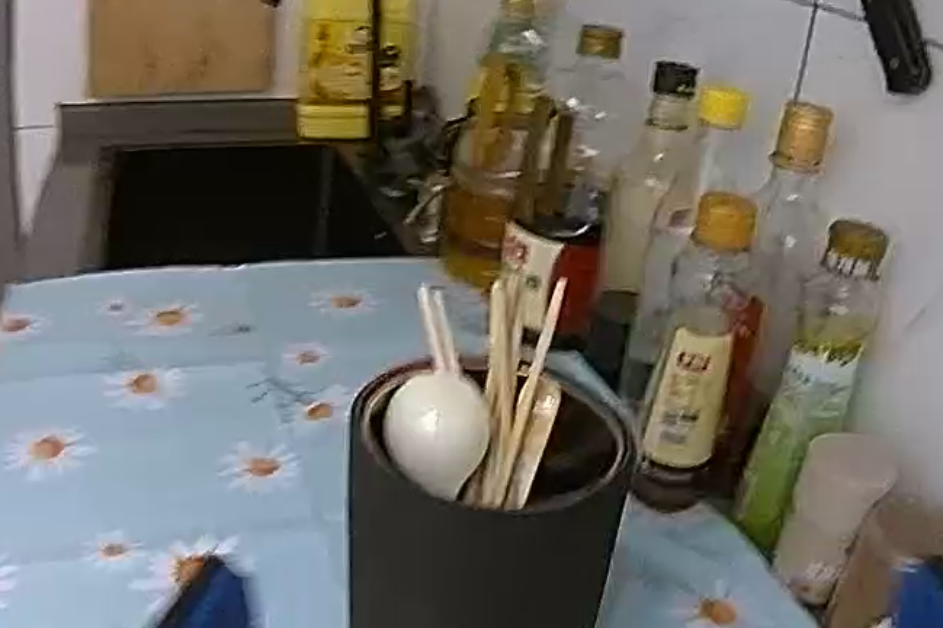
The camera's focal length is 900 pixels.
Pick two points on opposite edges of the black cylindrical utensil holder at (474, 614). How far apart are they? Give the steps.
True span: about 9.8 cm
Opposite edges: (349, 567), (601, 603)
Span in pixels = sqrt((601 - 349)^2 + (603 - 567)^2) = 255 px
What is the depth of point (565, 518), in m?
0.30
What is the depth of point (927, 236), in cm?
48.5
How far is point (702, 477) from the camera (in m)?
0.56
